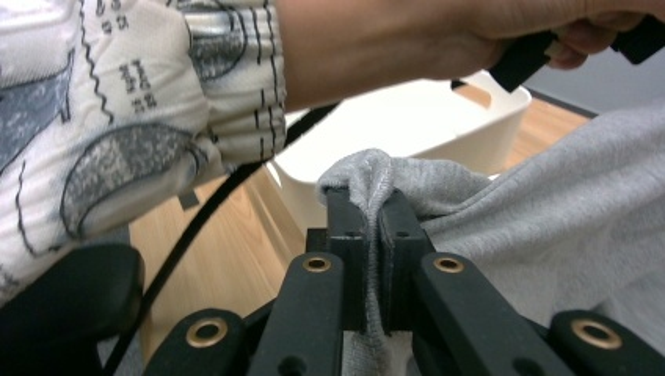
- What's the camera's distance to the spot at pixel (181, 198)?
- 436 mm
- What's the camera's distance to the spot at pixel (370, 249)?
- 89 mm
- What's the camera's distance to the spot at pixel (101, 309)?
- 242 mm
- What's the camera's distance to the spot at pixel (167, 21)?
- 126 mm
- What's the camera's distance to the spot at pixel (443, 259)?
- 72 mm
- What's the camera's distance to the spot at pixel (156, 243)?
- 376 mm
